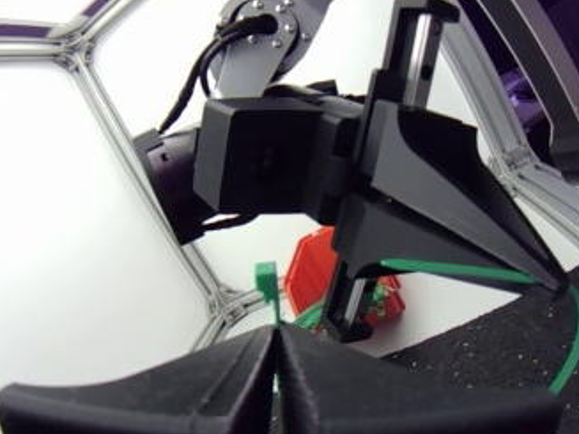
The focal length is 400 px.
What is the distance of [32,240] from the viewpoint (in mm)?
566

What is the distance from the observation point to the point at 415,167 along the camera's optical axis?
5.12 inches

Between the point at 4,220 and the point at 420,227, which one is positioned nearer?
the point at 420,227

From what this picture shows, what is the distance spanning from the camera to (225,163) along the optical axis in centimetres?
14.8

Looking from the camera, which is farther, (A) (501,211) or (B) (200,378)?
(A) (501,211)

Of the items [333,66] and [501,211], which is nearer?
[501,211]

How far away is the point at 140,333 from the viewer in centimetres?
69.6

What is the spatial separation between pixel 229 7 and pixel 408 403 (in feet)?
0.729

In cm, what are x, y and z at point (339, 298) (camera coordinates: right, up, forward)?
(2.4, -4.0, 19.3)

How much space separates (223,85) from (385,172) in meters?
0.119

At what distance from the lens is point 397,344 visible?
19.78 inches

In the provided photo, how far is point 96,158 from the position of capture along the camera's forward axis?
804 mm

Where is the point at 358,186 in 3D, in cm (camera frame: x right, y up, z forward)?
(2.8, 1.2, 16.3)

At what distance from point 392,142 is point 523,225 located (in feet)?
0.177

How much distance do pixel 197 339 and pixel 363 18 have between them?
749mm

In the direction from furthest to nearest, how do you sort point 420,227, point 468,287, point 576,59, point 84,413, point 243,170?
point 576,59
point 468,287
point 243,170
point 420,227
point 84,413

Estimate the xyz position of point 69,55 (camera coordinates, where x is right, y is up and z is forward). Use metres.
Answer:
(-0.515, 0.384, 0.791)

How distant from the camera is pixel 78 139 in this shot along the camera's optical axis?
774 millimetres

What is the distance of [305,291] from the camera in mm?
625

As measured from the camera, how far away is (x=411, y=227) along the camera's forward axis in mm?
134

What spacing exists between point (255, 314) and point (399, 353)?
46.8 cm

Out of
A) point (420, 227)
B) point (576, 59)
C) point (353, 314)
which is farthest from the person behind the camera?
point (576, 59)

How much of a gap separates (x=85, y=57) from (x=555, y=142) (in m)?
0.943
